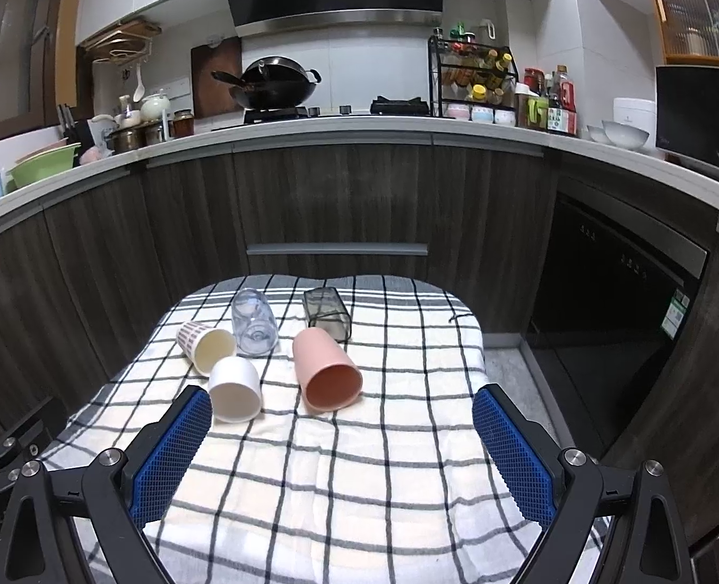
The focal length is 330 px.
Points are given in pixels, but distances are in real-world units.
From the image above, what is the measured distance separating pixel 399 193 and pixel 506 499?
834 mm

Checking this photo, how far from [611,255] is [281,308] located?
747mm

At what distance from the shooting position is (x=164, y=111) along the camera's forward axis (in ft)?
3.728

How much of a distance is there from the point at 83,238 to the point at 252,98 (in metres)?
0.738

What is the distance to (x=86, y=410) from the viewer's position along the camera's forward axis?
33.4 cm

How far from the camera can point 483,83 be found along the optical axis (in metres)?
1.071

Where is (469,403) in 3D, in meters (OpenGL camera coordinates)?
(0.144, -0.143, -0.391)

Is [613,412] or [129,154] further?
[129,154]

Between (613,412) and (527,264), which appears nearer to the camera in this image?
(613,412)

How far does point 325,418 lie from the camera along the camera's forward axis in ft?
1.246

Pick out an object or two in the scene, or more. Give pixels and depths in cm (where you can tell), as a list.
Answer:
- patterned cup (205, 345): 41.8 cm
- clear cup (255, 321)
- white cup (235, 390): 34.5 cm
- cloth-covered table (465, 334): 52.1 cm
- pink cup (327, 369)
- dark square glass (327, 308)

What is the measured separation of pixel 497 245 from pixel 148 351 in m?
0.988

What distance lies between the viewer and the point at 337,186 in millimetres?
929

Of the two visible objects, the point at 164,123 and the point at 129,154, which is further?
the point at 164,123

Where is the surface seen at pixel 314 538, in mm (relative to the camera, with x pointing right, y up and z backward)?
(-39, -230, -240)

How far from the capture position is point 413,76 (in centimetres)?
120.5

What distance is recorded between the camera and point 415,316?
0.570 m

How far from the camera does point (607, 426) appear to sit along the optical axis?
56.0 cm
